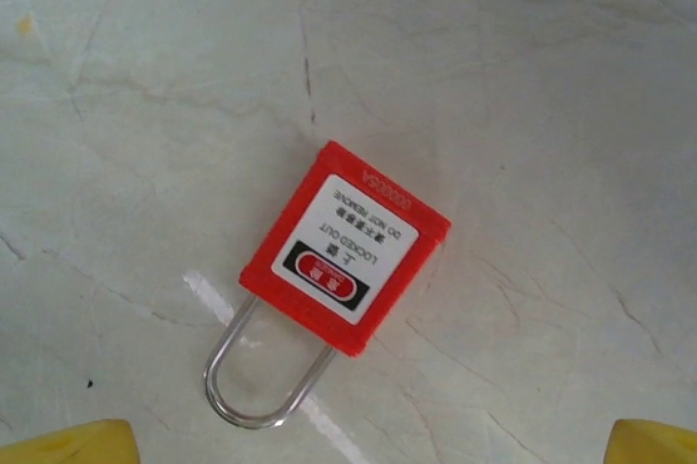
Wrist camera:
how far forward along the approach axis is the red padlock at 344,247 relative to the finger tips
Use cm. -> 4.8
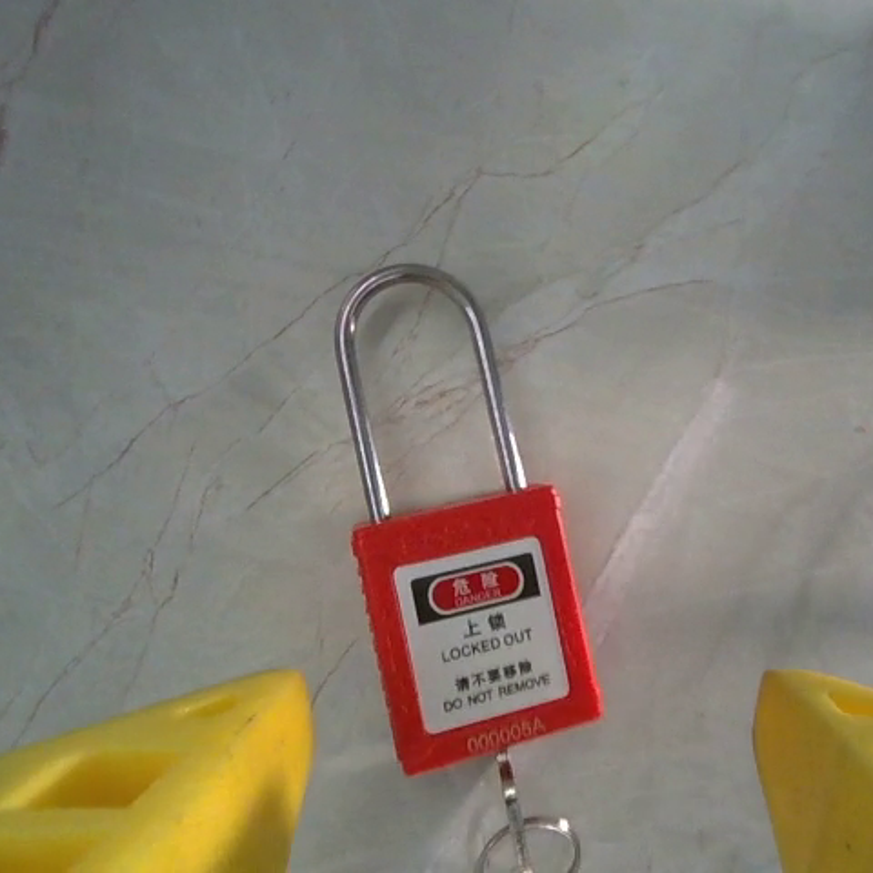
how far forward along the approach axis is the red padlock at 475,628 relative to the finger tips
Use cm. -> 3.3
